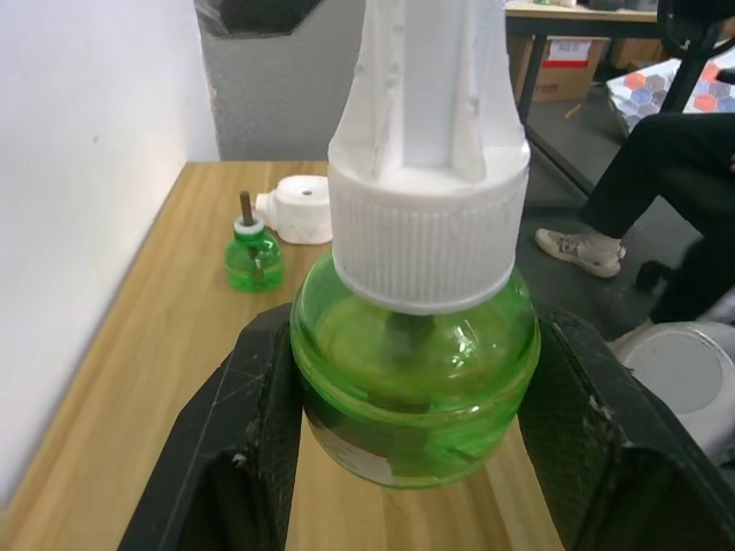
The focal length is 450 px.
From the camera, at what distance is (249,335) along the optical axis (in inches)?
2.84

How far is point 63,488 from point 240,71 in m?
0.529

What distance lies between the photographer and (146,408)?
26.2 centimetres

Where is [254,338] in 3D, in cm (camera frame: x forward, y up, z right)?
(7.2, -1.0, -1.8)

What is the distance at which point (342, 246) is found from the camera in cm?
6.3

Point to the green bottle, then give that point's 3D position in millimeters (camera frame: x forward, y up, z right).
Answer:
(414,380), at (64, -15, 7)

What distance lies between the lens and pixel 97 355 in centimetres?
29.3

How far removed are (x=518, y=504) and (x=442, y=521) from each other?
0.137 ft

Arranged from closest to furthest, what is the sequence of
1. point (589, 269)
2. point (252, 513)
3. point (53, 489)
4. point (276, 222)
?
point (252, 513) < point (53, 489) < point (276, 222) < point (589, 269)

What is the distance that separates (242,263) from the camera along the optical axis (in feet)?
1.102

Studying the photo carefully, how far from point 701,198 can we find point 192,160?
91.3cm

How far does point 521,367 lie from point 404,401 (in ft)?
0.064

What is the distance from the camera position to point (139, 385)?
0.275m

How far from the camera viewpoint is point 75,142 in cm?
30.3

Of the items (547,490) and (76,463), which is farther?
(76,463)

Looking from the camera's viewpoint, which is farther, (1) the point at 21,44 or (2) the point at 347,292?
(1) the point at 21,44

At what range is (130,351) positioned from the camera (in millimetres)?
296

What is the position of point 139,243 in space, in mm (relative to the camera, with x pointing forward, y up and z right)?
(394, 26, -200)
